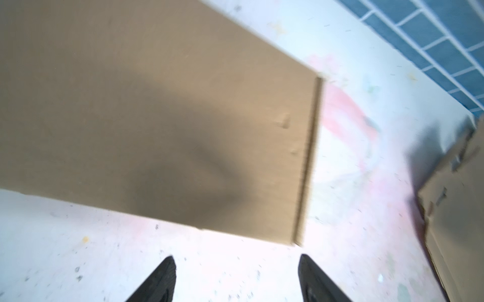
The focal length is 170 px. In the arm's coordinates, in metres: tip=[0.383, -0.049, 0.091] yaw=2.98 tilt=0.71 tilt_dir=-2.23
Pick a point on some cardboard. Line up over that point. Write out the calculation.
Cardboard: at (158, 114)
Going straight down, the gripper lands at: (202, 231)
Gap right in the image ≈ -0.043 m
Gap up in the image ≈ 0.086 m
Image right, in the arm's axes = (cos(yaw), sin(yaw)) = (cos(2.98), sin(2.98)) = (-0.987, 0.161)
Image up, in the arm's axes = (-sin(yaw), cos(yaw)) = (-0.161, -0.987)
Move = gap right · image right + gap up · image up = -0.043 · (-0.987, 0.161) + 0.086 · (-0.161, -0.987) = (0.029, -0.092) m
Goal = tip + move = (0.383, -0.049) + (0.029, -0.092) = (0.412, -0.141) m
Length of the move = √(0.029² + (-0.092)²) = 0.096 m
Lined up before moving (within 0.02 m)? 0.096 ≥ 0.02, so no
